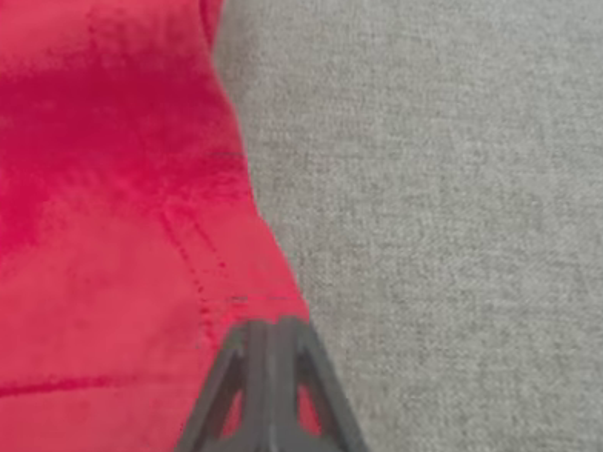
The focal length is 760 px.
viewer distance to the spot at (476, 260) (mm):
140
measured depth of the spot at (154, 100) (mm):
135
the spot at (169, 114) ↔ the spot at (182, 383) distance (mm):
50
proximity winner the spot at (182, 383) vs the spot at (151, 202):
spot at (182, 383)
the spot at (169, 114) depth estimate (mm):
137
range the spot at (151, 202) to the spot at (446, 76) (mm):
82
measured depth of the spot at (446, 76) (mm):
182
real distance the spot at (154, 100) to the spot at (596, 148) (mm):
95
